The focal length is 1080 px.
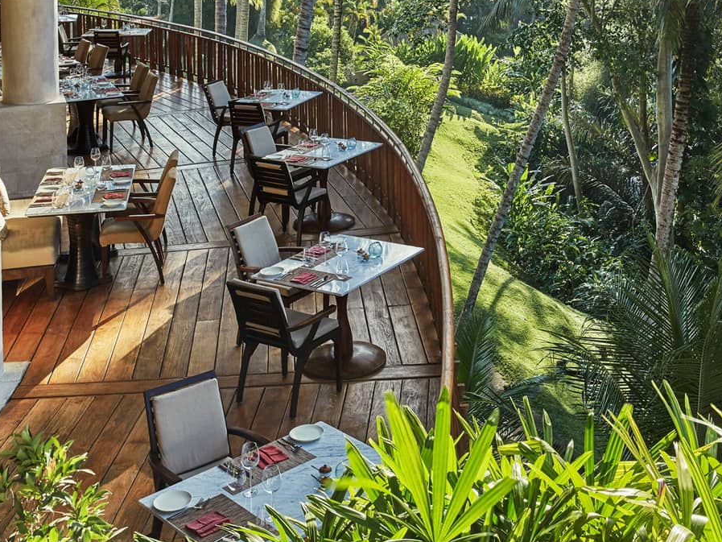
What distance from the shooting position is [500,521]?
2.80 meters

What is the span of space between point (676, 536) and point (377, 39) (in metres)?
30.1

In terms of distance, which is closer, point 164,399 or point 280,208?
point 164,399

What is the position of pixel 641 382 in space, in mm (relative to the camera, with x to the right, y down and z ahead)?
(2511, 1002, 9536)

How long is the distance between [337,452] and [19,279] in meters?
4.70

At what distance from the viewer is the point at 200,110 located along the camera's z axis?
17520 mm

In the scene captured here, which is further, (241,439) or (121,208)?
(121,208)

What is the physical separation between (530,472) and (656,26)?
49.6 feet

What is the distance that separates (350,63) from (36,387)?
30.4m

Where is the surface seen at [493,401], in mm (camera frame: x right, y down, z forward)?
(1396, 1375, 11381)

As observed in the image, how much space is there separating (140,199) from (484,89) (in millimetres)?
27326

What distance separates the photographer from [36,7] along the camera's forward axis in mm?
12026

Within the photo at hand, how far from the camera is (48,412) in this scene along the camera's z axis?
7365 mm

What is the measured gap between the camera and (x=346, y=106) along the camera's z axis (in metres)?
12.9

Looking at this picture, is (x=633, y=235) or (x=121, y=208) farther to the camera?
(x=633, y=235)

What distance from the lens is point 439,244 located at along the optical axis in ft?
25.2

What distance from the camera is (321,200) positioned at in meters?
11.1

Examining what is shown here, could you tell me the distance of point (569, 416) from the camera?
54.3 ft

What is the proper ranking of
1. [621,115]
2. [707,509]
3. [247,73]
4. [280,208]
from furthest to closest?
[621,115] > [247,73] > [280,208] > [707,509]

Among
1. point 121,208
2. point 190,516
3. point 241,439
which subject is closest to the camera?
point 190,516

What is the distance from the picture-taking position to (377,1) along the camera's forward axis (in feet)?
158

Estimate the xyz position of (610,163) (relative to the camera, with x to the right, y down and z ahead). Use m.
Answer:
(5.72, -2.47, 24.29)

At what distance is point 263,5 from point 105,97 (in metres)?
30.0
